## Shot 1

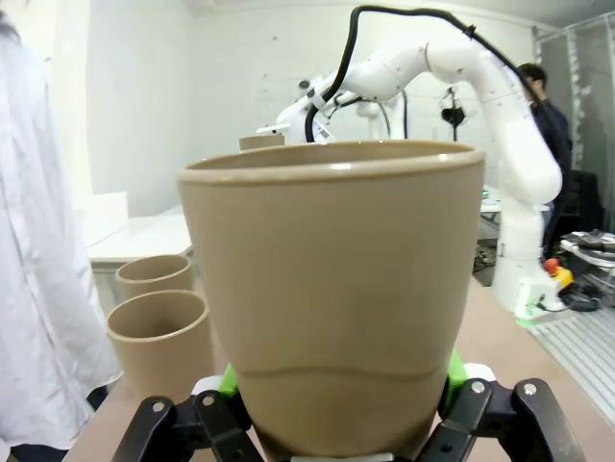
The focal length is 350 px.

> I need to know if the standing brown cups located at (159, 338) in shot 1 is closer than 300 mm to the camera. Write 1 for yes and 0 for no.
1
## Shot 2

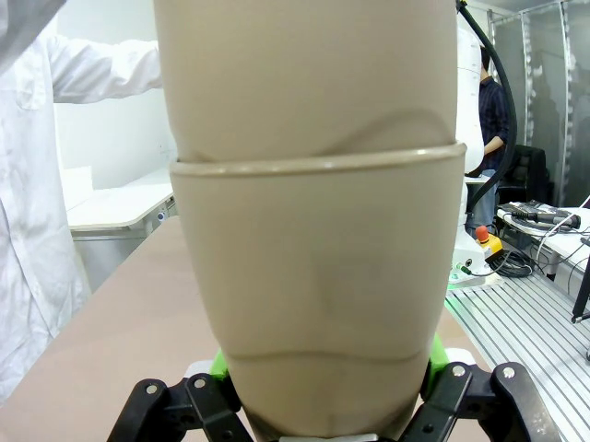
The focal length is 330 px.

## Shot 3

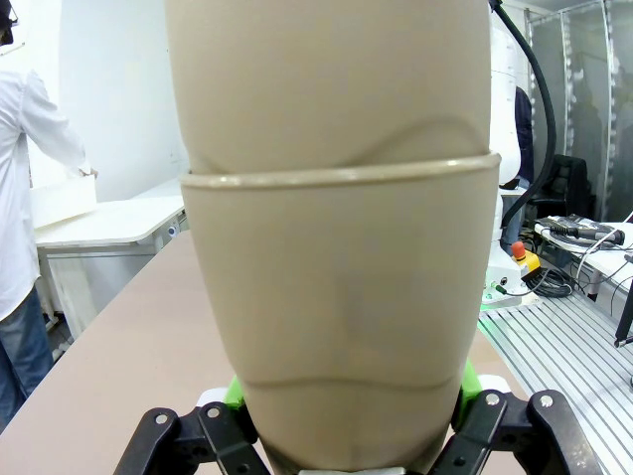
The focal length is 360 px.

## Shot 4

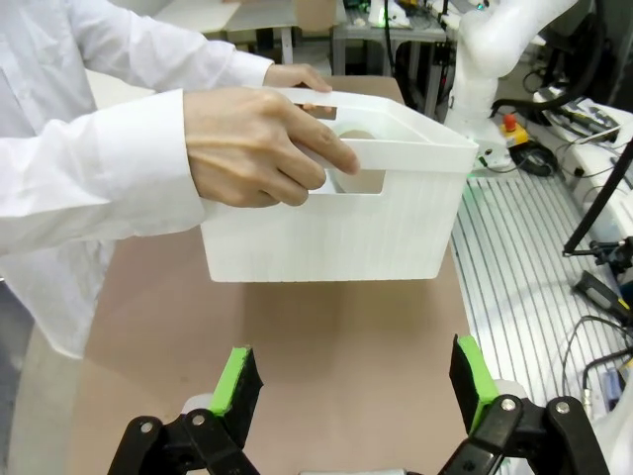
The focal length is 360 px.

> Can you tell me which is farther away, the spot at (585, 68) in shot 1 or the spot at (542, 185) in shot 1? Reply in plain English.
Farther: the spot at (585, 68) in shot 1
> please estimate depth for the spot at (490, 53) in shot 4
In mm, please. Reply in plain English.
The depth is 615 mm.
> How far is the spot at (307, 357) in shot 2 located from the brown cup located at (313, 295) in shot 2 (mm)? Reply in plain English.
It comes to 19 mm.
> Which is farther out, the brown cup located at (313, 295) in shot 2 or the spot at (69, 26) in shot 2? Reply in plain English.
That would be the spot at (69, 26) in shot 2.
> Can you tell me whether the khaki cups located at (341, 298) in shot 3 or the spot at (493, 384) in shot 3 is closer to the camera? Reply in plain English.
Looks like the khaki cups located at (341, 298) in shot 3.
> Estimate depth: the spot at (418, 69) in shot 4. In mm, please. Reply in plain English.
Maybe 2093 mm.
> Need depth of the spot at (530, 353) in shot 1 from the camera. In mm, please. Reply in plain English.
The spot at (530, 353) in shot 1 sits about 405 mm away.
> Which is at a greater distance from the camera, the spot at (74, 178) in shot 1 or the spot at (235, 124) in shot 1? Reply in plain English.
The more distant is the spot at (235, 124) in shot 1.
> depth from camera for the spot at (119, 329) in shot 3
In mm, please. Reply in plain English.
Somewhere near 493 mm.
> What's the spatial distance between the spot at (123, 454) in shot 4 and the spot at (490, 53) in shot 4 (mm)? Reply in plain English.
~819 mm
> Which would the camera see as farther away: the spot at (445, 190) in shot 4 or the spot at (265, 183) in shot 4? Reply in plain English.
The spot at (445, 190) in shot 4 sits farther back.
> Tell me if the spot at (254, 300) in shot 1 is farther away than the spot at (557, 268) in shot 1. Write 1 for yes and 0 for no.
0
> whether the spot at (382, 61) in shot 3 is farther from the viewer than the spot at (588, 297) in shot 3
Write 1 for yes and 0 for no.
0
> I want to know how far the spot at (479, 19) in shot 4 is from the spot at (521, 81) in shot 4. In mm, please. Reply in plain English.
My estimate is 3154 mm.
